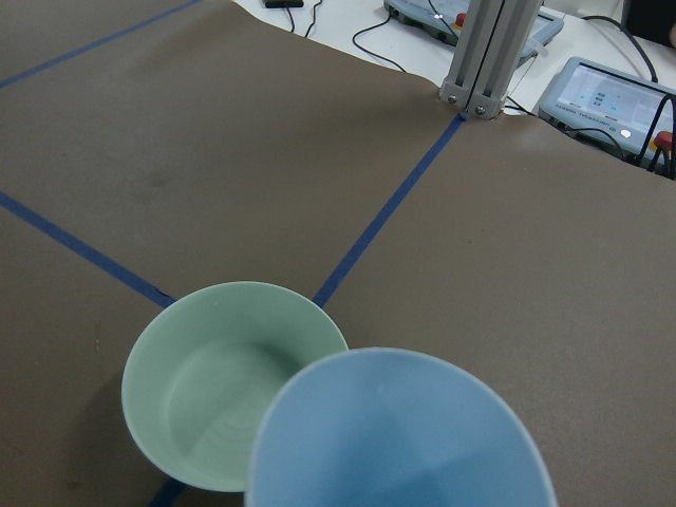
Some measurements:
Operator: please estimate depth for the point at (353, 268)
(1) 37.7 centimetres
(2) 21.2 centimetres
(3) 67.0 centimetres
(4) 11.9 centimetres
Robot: 1
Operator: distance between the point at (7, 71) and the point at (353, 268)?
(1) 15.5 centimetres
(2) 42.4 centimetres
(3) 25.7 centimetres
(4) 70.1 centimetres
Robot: 2
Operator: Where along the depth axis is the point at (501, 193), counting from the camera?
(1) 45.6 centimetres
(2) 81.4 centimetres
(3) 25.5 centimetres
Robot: 1
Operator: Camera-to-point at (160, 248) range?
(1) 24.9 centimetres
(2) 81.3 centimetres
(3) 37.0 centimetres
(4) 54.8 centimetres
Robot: 3
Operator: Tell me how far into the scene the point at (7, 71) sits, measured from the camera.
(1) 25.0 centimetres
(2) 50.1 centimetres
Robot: 2
